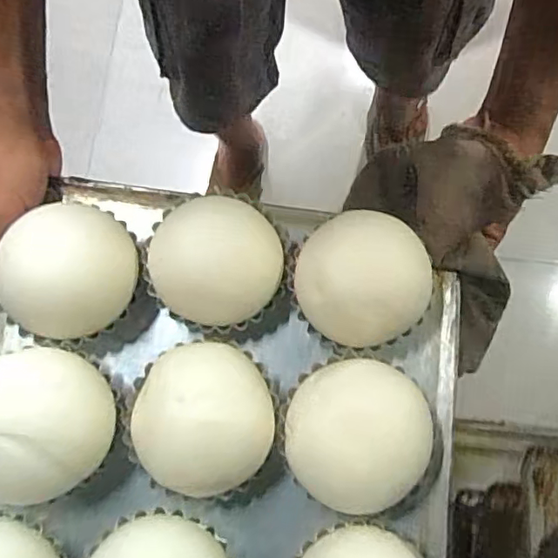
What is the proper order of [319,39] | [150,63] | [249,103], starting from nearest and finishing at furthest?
[249,103]
[319,39]
[150,63]

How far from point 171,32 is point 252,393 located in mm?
388

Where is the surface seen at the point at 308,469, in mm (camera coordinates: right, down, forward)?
(18, 116, 334)

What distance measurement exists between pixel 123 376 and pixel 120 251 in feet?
0.291

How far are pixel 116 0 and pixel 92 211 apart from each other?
3.115 feet

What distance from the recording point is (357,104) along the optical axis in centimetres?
109.0

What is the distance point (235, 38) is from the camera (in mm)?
585

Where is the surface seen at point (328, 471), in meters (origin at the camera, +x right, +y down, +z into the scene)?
(0.030, 0.113, 0.323)

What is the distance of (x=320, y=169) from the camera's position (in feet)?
3.581

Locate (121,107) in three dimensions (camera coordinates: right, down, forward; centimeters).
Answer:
(-33.9, -37.1, 118.8)

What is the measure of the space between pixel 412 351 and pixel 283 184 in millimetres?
724

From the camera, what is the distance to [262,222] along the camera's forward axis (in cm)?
38.6

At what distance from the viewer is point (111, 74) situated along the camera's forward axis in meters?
1.163

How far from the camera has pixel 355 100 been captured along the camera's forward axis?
3.569 feet

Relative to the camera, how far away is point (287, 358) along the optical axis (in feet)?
1.323

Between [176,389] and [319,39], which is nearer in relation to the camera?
[176,389]

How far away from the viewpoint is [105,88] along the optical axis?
45.63 inches

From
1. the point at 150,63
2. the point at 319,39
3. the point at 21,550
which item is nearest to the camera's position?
the point at 21,550

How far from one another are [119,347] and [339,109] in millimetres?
829

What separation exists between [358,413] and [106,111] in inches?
40.66

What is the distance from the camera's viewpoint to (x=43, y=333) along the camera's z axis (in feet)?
1.213

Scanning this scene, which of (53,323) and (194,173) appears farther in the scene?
(194,173)

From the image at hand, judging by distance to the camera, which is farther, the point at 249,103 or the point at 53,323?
the point at 249,103
